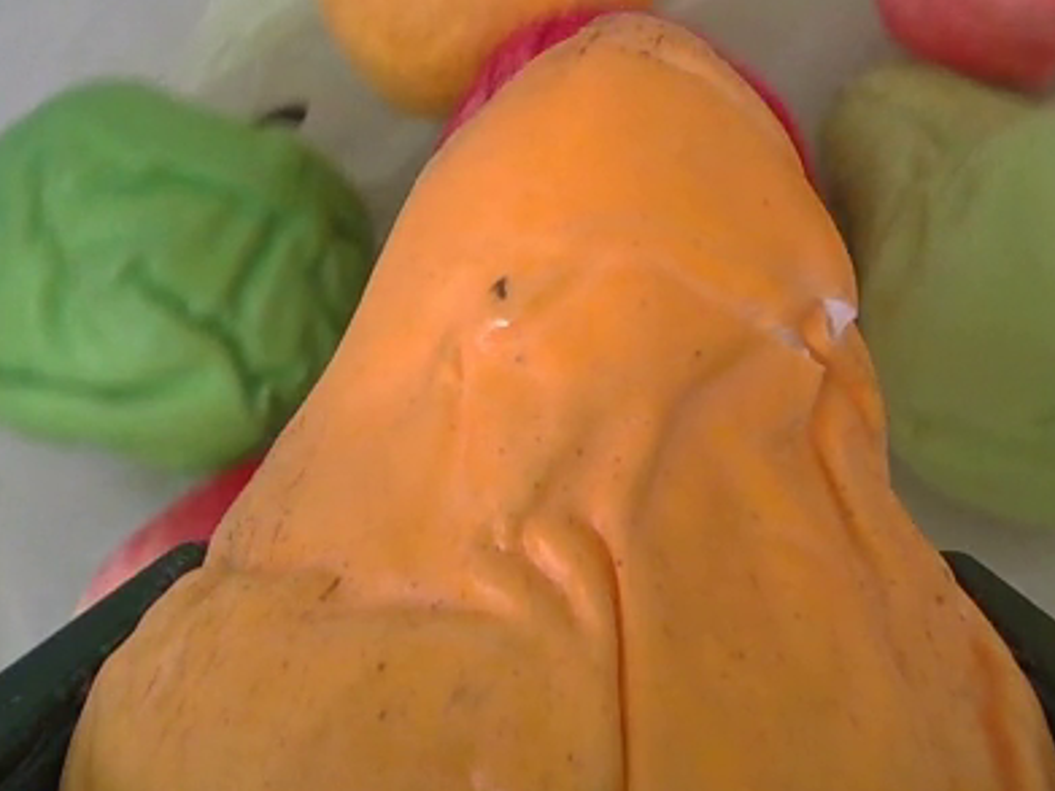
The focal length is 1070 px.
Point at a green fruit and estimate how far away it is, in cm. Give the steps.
Pixel: (163, 260)
Edge pixels: (96, 445), (205, 111)
Span in pixels = √((205 − 96)² + (445 − 111)²) = 351 px
Real span ≈ 5.7 cm
Depth = focal length × real span / span in pixels = 1070 × 5.7 / 351 = 17.4 cm
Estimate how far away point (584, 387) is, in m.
0.077
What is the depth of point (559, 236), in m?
0.084
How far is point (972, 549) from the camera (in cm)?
17.7
